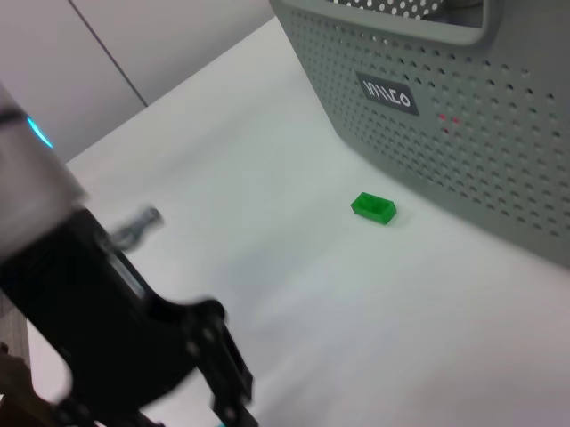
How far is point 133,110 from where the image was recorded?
809mm

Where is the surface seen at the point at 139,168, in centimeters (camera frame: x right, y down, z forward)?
(-17.6, -5.6, 63.1)

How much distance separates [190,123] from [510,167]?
45.3 cm

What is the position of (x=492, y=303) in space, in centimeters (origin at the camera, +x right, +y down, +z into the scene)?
(11.5, 5.0, 30.9)

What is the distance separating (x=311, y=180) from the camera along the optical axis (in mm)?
466

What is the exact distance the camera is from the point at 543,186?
0.262 metres

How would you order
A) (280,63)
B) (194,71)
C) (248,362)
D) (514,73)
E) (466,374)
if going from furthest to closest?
(194,71) > (280,63) > (248,362) > (466,374) > (514,73)

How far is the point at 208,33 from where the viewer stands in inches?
31.30

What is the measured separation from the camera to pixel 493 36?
0.218 m

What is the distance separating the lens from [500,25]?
21.1 cm

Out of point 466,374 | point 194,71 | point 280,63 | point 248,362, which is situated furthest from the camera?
point 194,71

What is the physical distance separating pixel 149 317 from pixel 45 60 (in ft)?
2.037

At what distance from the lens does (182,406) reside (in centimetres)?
35.8

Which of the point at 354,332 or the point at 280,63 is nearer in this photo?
the point at 354,332

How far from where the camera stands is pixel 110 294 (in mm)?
224

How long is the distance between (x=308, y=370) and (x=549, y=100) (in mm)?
205

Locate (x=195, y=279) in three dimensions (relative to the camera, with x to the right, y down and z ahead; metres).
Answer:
(-0.078, 0.052, 0.444)

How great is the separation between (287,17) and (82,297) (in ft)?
0.819

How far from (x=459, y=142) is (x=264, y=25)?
21.30 inches

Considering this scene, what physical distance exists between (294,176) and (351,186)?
0.065 m

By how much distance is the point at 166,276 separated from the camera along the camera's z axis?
46.4 centimetres

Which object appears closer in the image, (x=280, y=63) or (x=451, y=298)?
(x=451, y=298)
